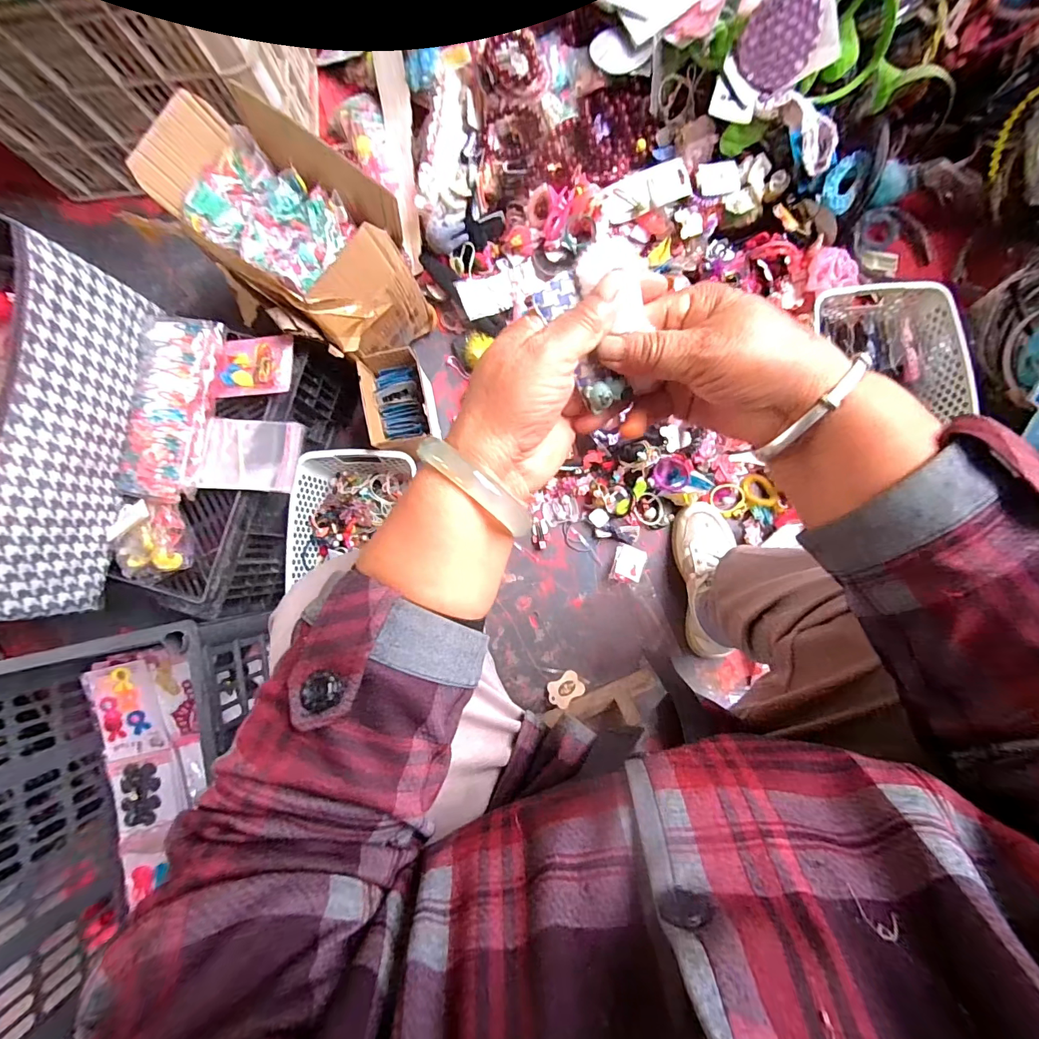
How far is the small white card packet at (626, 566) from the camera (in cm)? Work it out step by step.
Endpoints: (632, 545), (619, 582)
Physical size ≈ 6.3 cm
Size in the image = √((632 - 619)² + (582 - 545)²) = 39 px
Focal length ≈ 440 px
Distance from the camera = focal length · physical size / size in the image = 440 · 6.3 / 39 = 71.1 cm
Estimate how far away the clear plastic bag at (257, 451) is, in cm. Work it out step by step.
Endpoints: (203, 455), (300, 455)
Physical size ≈ 12.8 cm
Size in the image = 300 - 203 = 97 px
Distance from the camera = focal length · physical size / size in the image = 440 · 12.8 / 97 = 58.1 cm
